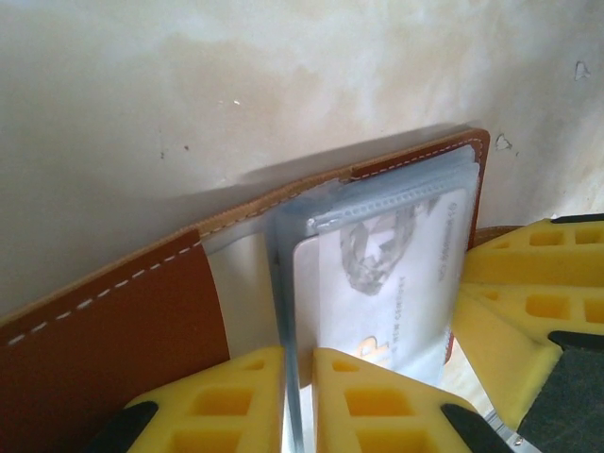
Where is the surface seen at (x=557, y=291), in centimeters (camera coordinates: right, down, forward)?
(7.3, 1.7, 10.3)

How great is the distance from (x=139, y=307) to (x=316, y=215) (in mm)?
38

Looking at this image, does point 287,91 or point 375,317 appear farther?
point 375,317

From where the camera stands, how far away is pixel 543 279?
0.124m

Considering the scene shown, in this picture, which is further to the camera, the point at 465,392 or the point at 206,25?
the point at 465,392

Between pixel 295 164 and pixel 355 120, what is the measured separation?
0.063 ft

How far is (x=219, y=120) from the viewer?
0.234 feet

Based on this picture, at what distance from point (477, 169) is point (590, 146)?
128mm

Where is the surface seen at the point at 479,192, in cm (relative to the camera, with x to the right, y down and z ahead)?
(6.7, -1.3, 13.5)

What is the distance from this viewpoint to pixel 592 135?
6.95 inches

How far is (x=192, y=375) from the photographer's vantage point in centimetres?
7.4

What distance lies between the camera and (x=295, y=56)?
0.248ft

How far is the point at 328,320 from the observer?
0.088m

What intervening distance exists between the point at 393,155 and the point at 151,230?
64 millimetres

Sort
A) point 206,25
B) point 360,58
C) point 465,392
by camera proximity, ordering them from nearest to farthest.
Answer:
point 206,25 → point 360,58 → point 465,392

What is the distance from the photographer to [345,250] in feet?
0.271

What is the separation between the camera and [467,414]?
0.198 ft

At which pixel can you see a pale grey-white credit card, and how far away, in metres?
(396, 274), 0.096 metres
